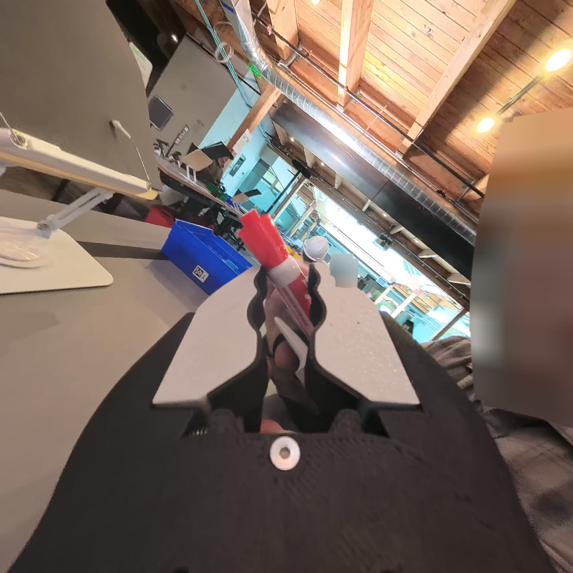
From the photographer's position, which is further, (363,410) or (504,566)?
(363,410)

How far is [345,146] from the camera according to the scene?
4.309m

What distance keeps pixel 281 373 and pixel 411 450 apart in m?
0.300

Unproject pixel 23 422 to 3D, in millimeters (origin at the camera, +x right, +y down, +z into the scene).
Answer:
(-229, 118, 209)

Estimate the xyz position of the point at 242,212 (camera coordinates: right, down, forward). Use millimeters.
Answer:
(-825, -1384, 4504)

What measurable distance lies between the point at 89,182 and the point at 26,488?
0.324 metres

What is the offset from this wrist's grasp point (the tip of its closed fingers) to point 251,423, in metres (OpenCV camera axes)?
(-0.048, 0.193, 0.176)

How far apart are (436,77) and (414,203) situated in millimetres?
1741

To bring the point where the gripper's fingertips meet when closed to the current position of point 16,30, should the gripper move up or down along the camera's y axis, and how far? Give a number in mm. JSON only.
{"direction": "up", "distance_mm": 244}

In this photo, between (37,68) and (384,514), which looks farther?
(37,68)

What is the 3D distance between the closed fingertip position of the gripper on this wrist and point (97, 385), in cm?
28.3

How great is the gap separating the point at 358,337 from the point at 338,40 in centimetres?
480.6

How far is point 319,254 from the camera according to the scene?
1.513ft

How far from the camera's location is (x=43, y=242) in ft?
1.266

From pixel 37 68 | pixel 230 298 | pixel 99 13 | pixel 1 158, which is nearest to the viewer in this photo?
pixel 230 298

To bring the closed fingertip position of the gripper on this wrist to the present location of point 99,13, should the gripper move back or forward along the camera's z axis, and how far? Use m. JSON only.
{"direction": "forward", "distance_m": 0.238}

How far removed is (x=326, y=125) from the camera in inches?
151.02

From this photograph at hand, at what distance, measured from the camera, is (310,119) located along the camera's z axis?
14.464ft

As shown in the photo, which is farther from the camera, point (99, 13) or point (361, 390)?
point (99, 13)

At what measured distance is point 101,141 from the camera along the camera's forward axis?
0.330 metres

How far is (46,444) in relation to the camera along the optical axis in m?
0.208

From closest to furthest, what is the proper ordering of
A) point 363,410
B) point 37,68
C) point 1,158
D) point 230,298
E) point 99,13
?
point 363,410 < point 230,298 < point 1,158 < point 37,68 < point 99,13

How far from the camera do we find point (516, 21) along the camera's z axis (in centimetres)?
195.2

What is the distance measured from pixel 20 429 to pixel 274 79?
5027 mm

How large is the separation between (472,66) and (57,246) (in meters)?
3.748

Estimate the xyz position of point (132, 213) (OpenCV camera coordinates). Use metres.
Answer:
(-1.808, -0.861, 2.825)

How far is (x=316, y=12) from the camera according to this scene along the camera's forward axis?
10.581ft
